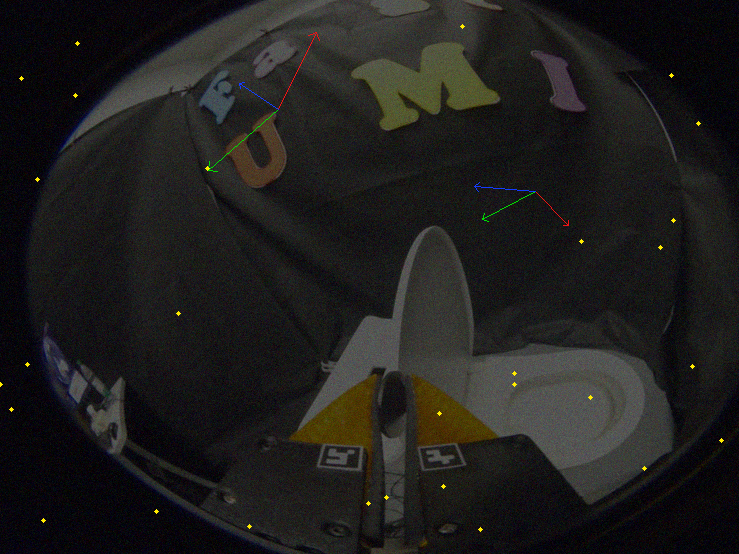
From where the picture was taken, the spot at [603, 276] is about 67.9 cm away.
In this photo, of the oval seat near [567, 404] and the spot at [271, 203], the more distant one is the spot at [271, 203].
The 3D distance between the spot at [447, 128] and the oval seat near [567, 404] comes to 95.5 cm.
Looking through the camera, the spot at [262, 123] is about 76.4 cm away.
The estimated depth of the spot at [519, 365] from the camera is 45.9 cm.
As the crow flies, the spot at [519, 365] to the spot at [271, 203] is 114.9 cm.
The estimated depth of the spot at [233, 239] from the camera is 109.2 cm.
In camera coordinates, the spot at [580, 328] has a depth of 84.6 cm.
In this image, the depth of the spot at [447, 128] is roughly 62.4 cm.
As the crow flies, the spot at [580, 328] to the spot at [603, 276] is 34.4 cm.
